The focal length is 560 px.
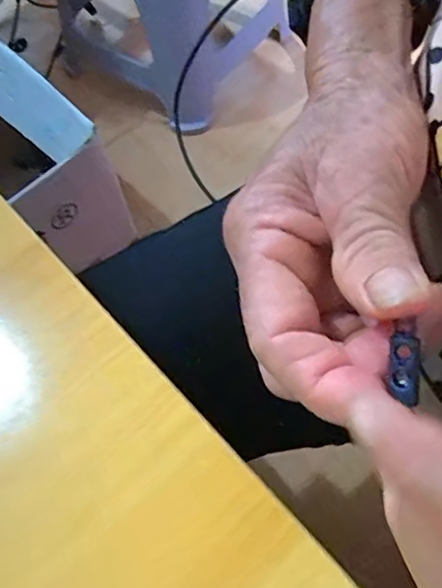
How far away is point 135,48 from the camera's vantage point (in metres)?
1.02

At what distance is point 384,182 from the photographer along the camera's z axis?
0.17 metres

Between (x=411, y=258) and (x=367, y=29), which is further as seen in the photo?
(x=367, y=29)

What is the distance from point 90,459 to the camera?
0.674 feet

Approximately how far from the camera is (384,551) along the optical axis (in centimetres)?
18.9

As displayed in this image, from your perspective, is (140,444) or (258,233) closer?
(258,233)

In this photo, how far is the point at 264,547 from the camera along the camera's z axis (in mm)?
190

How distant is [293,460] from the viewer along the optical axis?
0.20m

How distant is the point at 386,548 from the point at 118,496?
8.9cm

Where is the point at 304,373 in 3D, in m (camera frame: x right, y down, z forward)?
(0.023, 0.022, 0.160)

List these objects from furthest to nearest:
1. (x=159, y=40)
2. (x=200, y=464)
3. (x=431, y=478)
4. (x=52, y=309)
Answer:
(x=159, y=40) > (x=52, y=309) > (x=200, y=464) > (x=431, y=478)

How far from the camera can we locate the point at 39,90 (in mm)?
592

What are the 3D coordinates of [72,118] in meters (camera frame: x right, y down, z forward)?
(-0.155, -0.184, 0.566)

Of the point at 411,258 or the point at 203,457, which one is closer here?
the point at 411,258

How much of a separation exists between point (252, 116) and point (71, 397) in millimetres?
785

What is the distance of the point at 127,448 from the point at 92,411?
19mm

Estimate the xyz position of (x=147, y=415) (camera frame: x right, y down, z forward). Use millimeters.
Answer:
(-27, 43, 209)

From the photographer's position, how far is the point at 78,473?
0.20 meters

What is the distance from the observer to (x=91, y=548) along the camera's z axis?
0.19 meters

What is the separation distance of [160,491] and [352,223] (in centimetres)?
11.1

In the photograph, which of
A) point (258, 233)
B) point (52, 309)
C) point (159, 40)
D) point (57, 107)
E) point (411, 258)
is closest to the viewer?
point (411, 258)

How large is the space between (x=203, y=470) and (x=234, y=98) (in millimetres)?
803
